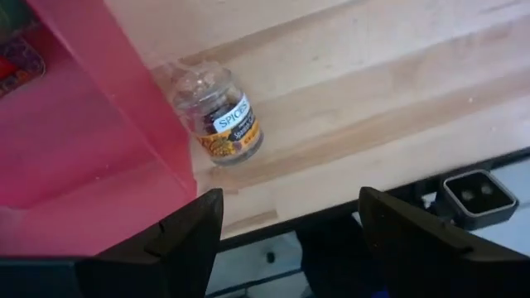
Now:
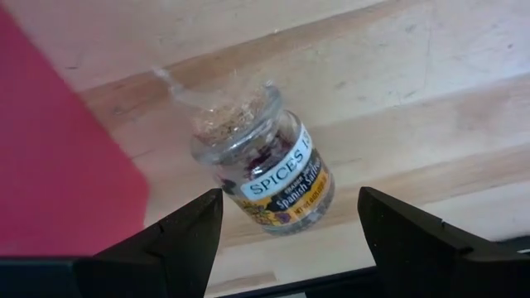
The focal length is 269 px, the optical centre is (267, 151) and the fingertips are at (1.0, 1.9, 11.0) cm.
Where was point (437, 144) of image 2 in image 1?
[381, 97]
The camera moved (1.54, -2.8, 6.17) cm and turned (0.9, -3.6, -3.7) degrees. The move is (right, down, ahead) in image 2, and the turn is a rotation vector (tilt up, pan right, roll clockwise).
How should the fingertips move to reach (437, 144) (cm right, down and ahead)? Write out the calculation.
In image 1: (381, 97)
Lens distortion: small
Corrected for the turn = (381, 97) rotated by (-0.9, 3.6, 3.7) degrees = (404, 108)
Parallax in y = 108 - 144 = -36 px
Pixels from centre = 108 - 151 = -43 px
Depth = (focal length * move down - pixels from centre * move ahead) / parallax = (269 * (-2.8) - (-43) * 6.17) / (-36) = (-753.2 - (-265.31)) / (-36) = -487.89 / (-36) = 13.6 cm
Right of the camera = (x - centre x) * depth / focal length = (437 - 267) * 13.6 / 269 = 8.6 cm
Down from the camera = (y - centre y) * depth / focal length = (144 - 151) * 13.6 / 269 = -0.4 cm
Offset = (right, down, depth) - fingertips = (8.6, -0.4, 13.6) - (1.0, 1.9, 11.0) = (7.6, -2.3, 2.6) cm
Between the fingers? no
